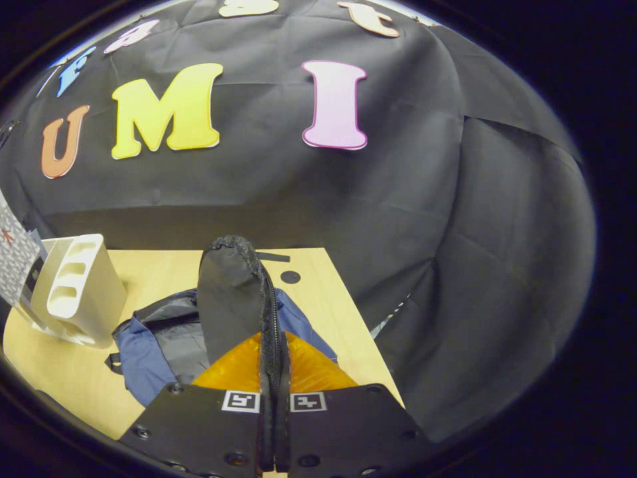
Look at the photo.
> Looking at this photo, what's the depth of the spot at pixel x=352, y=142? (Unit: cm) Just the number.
56.1
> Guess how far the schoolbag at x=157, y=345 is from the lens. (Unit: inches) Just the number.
11.3
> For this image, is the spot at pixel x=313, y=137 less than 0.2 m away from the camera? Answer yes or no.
no
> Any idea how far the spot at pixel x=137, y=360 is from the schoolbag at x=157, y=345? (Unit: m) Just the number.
0.061
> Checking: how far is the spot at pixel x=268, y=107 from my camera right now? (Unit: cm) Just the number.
46.8
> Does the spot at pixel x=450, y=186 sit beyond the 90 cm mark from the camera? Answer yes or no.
no
